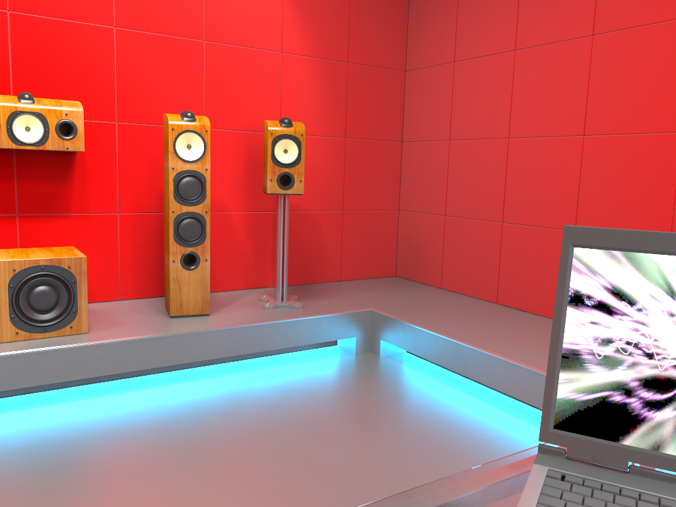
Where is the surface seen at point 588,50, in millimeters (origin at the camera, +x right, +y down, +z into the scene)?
(1281, -1038, 2994)

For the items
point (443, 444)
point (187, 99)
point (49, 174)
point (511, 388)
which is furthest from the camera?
point (187, 99)

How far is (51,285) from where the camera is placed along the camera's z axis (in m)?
2.60

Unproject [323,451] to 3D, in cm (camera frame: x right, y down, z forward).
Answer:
(-6, 73, 217)

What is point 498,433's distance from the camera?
237cm

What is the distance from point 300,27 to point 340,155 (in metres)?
0.86

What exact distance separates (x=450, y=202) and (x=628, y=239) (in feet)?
10.7

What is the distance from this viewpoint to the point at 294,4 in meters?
3.68

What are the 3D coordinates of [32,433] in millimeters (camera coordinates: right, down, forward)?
(-1164, 686, 2232)

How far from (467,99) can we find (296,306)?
1709mm

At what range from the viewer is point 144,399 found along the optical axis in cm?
259

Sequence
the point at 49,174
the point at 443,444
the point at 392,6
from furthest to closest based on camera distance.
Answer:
the point at 392,6 > the point at 49,174 > the point at 443,444

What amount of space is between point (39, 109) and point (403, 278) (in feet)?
8.53

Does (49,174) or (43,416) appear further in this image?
(49,174)

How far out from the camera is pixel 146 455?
2095 millimetres

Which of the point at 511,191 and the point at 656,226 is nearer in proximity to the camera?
the point at 656,226

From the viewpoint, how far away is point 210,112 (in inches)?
137

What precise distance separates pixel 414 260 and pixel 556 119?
4.78 feet

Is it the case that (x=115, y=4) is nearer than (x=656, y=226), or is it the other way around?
(x=656, y=226)

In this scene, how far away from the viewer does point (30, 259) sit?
2.52 metres

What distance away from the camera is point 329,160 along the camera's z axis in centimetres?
397

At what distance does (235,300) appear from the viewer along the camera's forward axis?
347 cm

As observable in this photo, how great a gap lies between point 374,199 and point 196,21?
5.48 ft
